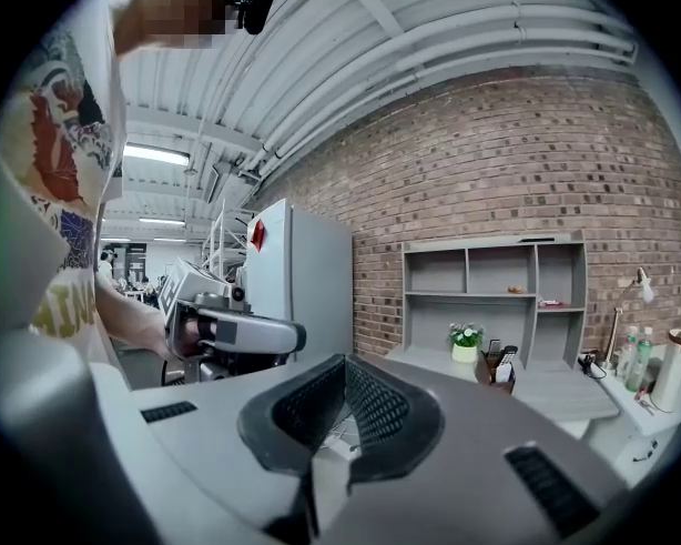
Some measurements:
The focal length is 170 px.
- more distant: the spot at pixel (205, 327) or the spot at pixel (335, 309): The spot at pixel (335, 309).
- closest to lens, the spot at pixel (408, 212) or the spot at pixel (273, 210): The spot at pixel (273, 210).
- the spot at pixel (395, 203) depth from viewpoint: 102.3 centimeters.
- range to the spot at pixel (368, 190): 115.9 centimeters.
- range the spot at pixel (395, 203) to the spot at pixel (408, 212): 11.6 centimeters.
- the spot at pixel (359, 230) depth (from camera): 121.6 centimeters.
- Distance (the spot at pixel (273, 210), the spot at pixel (368, 190)): 71.0 centimeters.
